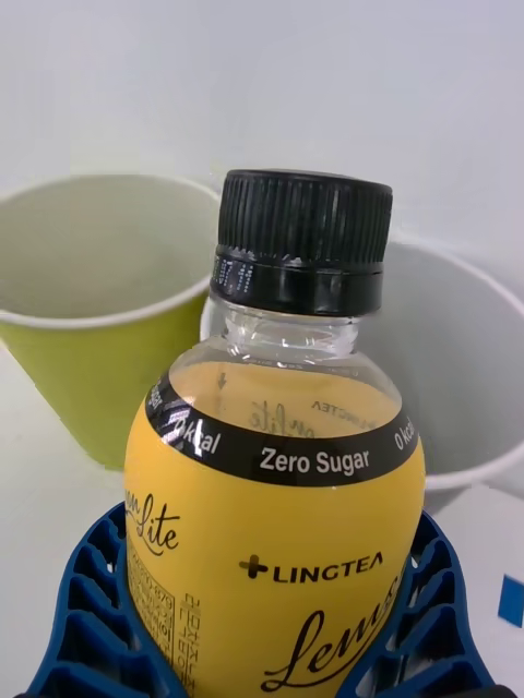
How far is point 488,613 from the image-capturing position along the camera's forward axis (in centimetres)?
35.8

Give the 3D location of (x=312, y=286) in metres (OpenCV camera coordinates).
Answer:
(0.010, -0.012, 0.079)

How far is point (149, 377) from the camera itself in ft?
0.966

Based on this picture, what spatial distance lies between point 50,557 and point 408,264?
1.263 ft

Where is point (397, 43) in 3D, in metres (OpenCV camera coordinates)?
(0.081, -0.179, 0.244)

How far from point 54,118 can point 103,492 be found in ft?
1.186

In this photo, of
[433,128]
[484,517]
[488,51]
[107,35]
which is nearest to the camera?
[488,51]

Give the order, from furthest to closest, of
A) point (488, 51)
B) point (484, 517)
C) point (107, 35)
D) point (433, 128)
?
1. point (484, 517)
2. point (107, 35)
3. point (433, 128)
4. point (488, 51)

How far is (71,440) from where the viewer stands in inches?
17.61

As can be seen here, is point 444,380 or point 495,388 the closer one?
point 495,388

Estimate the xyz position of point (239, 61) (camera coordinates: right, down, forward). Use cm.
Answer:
(-1.2, -20.3, 29.6)

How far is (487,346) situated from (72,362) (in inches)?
10.87

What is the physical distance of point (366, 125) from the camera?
0.282 m

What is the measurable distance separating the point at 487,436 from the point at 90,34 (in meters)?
0.424

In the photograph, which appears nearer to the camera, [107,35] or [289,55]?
[289,55]

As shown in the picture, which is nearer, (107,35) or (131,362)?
(131,362)

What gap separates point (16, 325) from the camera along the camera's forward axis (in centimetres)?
24.2

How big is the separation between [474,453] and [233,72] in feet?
1.036

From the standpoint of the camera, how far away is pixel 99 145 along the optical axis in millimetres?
404

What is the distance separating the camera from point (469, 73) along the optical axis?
0.780 feet

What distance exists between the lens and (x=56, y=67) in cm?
36.8

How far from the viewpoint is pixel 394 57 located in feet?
0.820

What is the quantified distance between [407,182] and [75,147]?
31.9 cm
